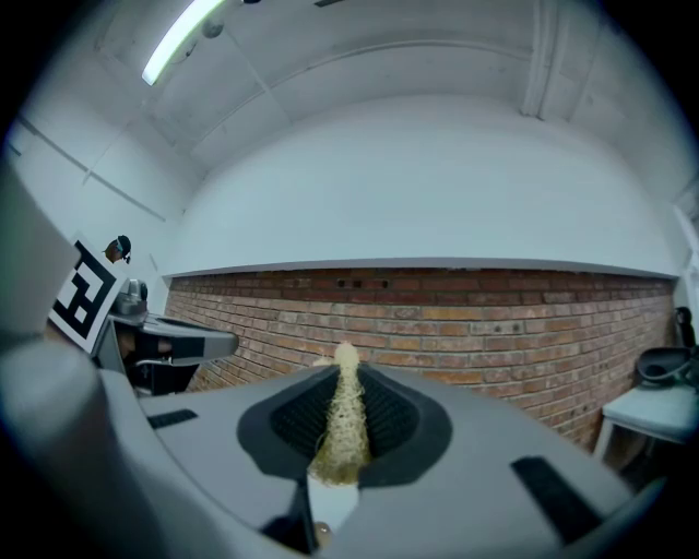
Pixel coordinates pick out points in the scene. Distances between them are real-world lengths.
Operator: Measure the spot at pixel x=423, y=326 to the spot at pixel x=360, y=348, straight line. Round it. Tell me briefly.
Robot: 25 cm
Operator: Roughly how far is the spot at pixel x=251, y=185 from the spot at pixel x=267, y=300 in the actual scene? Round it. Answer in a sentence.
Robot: That's roughly 90 cm.
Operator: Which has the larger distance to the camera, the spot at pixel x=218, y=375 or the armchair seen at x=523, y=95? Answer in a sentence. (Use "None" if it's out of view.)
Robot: None
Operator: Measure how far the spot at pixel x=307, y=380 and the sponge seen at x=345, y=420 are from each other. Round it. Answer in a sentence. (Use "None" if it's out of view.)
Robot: They're about 4 cm apart.
